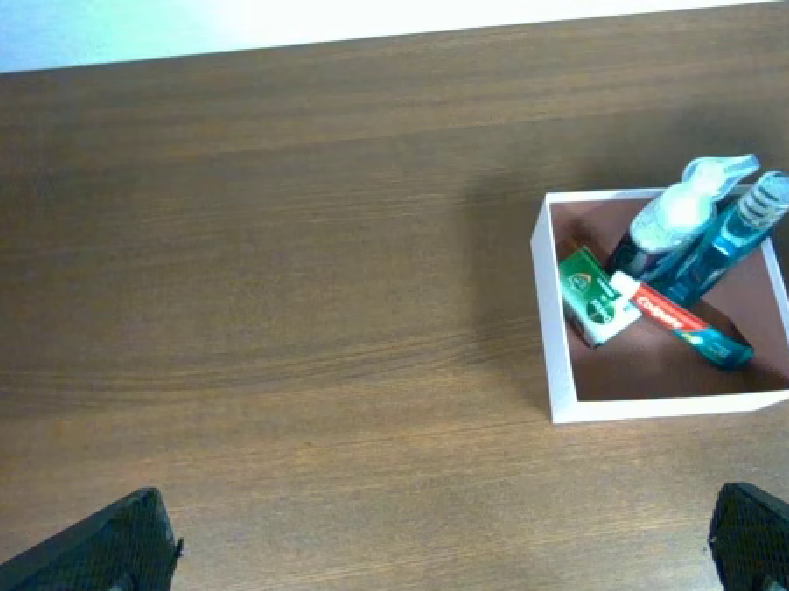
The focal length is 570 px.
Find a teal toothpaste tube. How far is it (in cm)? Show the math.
Position in the image: (730, 355)
Edge pixels: (610, 283), (744, 363)
Span in pixels = sqrt((744 - 610)**2 + (363 - 283)**2) = 156 px
True span ~ 14.5 cm
Distance = focal length * true span / span in pixels = 570 * 14.5 / 156 = 53.0 cm
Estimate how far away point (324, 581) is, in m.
0.484
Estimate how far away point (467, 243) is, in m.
0.594
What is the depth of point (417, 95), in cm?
65.8
